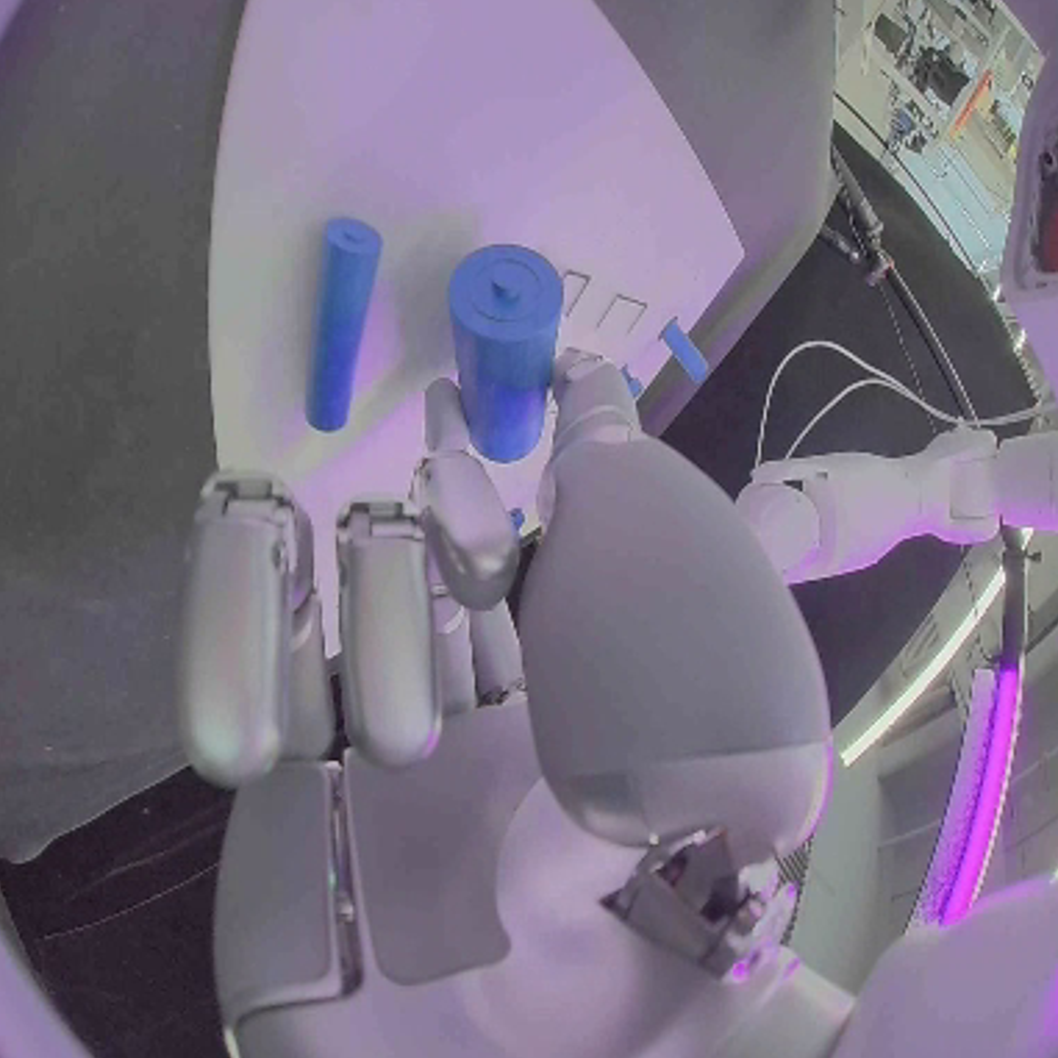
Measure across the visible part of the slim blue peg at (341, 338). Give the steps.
True span ≈ 5.0 cm
Edges: (332, 433), (354, 220)
Span in pixels = √((354 − 332)² + (433 − 220)²) = 214 px
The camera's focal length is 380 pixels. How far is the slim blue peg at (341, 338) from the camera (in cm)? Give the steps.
Depth = focal length × true span / span in pixels = 380 × 5.0 / 214 = 8.9 cm
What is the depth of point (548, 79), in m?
0.085
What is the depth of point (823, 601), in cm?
87.2
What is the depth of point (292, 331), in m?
0.088
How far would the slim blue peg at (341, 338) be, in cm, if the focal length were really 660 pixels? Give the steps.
Depth = focal length × true span / span in pixels = 660 × 5.0 / 214 = 15.4 cm
